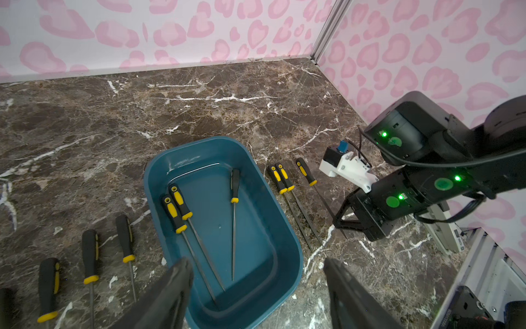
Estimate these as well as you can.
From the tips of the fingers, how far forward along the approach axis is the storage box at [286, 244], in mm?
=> Still 139 millimeters.
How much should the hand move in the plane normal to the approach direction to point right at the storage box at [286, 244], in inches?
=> You'd move 1.8 inches right and 5.7 inches down.
